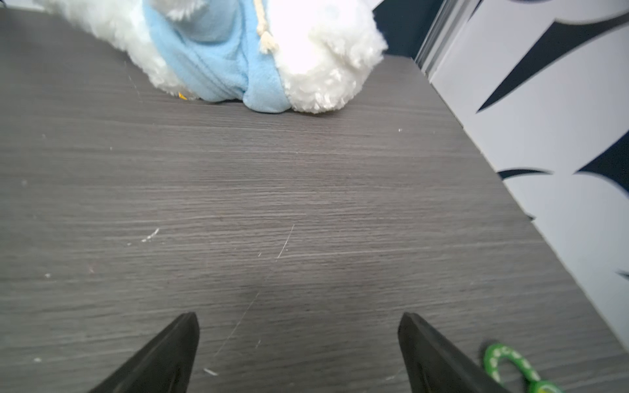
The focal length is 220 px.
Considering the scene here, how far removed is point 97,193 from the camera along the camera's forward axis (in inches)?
6.33

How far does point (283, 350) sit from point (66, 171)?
201mm

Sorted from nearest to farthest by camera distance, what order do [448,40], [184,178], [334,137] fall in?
1. [184,178]
2. [334,137]
3. [448,40]

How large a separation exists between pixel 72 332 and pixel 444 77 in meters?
0.55

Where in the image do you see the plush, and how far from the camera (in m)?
(238, 51), 0.182 m

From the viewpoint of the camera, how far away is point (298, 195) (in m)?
0.19

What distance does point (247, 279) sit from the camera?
0.14m

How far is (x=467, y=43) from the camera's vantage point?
366 mm

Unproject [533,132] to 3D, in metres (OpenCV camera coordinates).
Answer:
(0.290, -0.077, 0.276)

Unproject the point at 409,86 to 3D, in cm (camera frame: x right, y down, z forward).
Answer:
(16.8, -16.4, 34.7)

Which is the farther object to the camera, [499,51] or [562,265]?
[499,51]

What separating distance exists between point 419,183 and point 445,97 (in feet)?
0.91

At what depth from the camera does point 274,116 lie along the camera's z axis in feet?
0.78

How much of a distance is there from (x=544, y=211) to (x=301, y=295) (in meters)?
0.29

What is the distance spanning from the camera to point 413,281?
158mm

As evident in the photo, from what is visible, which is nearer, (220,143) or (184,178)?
(184,178)

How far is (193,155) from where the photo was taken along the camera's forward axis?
0.636 ft

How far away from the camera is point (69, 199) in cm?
15.5
